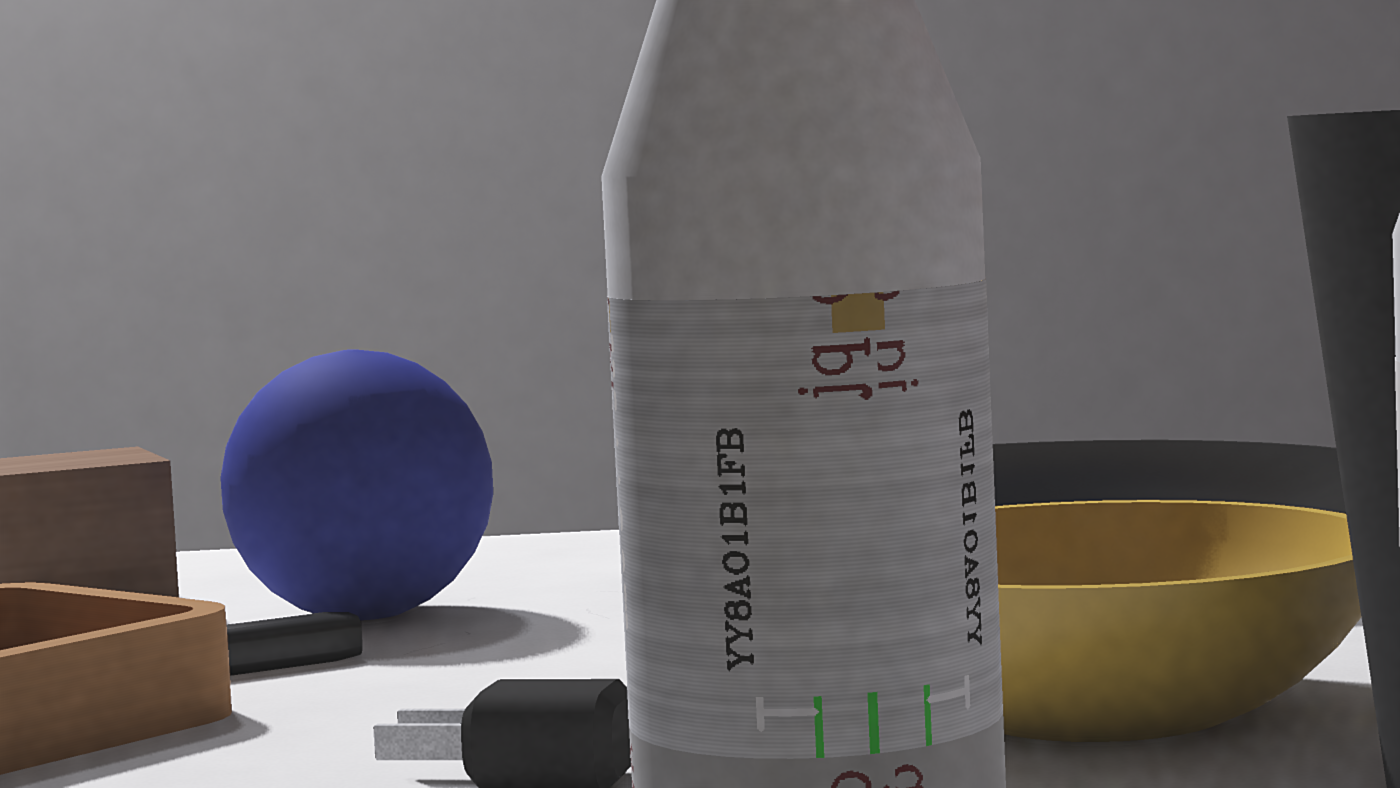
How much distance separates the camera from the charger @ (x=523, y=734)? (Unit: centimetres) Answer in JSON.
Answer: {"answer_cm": 46.8}
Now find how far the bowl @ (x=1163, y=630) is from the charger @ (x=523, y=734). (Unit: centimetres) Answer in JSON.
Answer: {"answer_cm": 11.2}
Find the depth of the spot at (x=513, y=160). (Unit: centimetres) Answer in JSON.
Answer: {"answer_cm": 344.5}
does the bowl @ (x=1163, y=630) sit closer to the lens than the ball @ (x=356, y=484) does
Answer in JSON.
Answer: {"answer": true}
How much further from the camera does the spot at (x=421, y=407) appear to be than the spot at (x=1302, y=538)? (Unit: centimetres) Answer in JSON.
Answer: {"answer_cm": 10.6}
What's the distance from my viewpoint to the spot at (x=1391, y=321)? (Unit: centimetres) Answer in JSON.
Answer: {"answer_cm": 40.9}
